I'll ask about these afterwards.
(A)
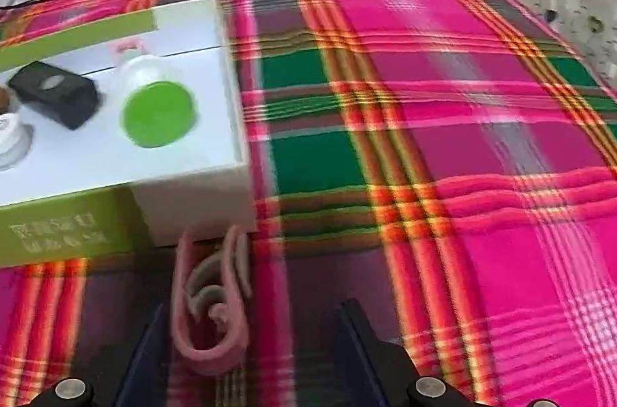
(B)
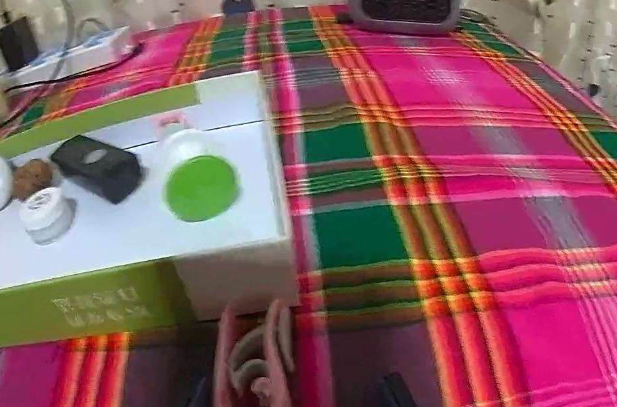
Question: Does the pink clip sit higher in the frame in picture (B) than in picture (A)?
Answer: no

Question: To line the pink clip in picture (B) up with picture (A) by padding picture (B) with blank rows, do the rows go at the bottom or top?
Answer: bottom

